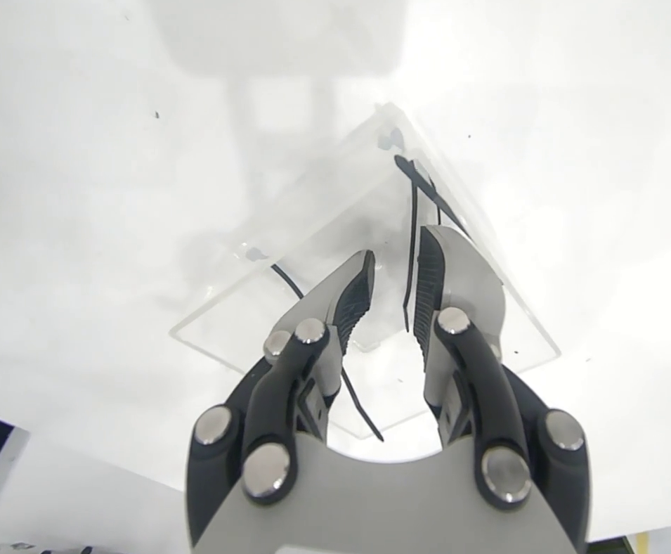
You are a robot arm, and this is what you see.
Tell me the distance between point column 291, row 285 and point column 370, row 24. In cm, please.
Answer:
approximately 10.0cm
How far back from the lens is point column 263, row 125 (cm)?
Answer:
approximately 10.4cm
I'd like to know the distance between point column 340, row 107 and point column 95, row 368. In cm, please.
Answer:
approximately 18.8cm
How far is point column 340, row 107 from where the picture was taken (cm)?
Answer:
approximately 9.7cm
